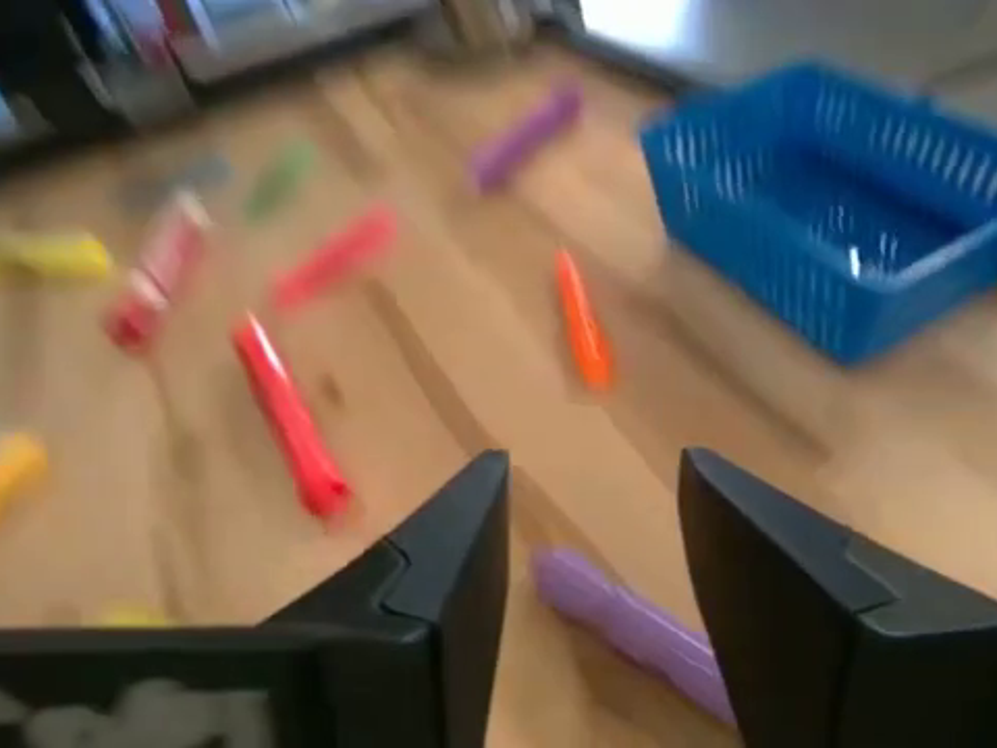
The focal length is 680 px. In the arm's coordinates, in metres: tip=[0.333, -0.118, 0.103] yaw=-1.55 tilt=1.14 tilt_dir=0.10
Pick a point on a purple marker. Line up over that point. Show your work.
Purple marker: pixel (634, 622)
Where the gripper would land: (650, 721)
Gap right in the picture: about -0.001 m
Gap up in the picture: about 0.026 m
Picture right, in the arm's axes = (cos(yaw), sin(yaw)) = (cos(-1.55), sin(-1.55)) = (0.021, -1.000)
Picture up, in the arm's axes = (-sin(yaw), cos(yaw)) = (1.000, 0.021)
Move = gap right * picture right + gap up * picture up = -0.001 * (0.021, -1.000) + 0.026 * (1.000, 0.021) = (0.026, 0.002) m
New position = tip + move = (0.333, -0.118) + (0.026, 0.002) = (0.359, -0.116) m
Distance to move = sqrt(0.026^2 + 0.002^2) = 0.026 m
Lined up already (within 0.02 m)? 0.026 >= 0.02, so no
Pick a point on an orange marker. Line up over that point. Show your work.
Orange marker: pixel (584, 331)
Where the gripper would land: (650, 721)
Gap right in the picture: about -0.011 m
Gap up in the picture: about 0.158 m
Picture right, in the arm's axes = (cos(yaw), sin(yaw)) = (cos(-1.55), sin(-1.55)) = (0.021, -1.000)
Picture up, in the arm's axes = (-sin(yaw), cos(yaw)) = (1.000, 0.021)
Move = gap right * picture right + gap up * picture up = -0.011 * (0.021, -1.000) + 0.158 * (1.000, 0.021) = (0.158, 0.014) m
New position = tip + move = (0.333, -0.118) + (0.158, 0.014) = (0.491, -0.104) m
Distance to move = sqrt(0.158^2 + 0.014^2) = 0.159 m
Lined up already (within 0.02 m)? 0.159 >= 0.02, so no
